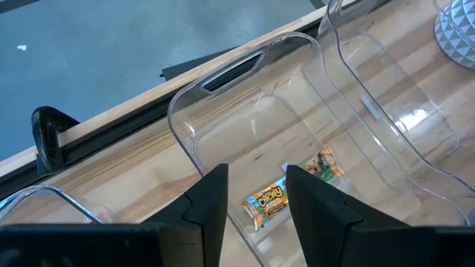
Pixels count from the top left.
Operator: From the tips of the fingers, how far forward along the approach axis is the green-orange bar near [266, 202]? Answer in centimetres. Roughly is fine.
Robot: It's 13 cm.
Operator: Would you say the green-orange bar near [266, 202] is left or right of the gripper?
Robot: Right, that's it.
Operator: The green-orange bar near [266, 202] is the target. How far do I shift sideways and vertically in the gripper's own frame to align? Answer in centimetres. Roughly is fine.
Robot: You'd move 2 cm to the right and 11 cm down.
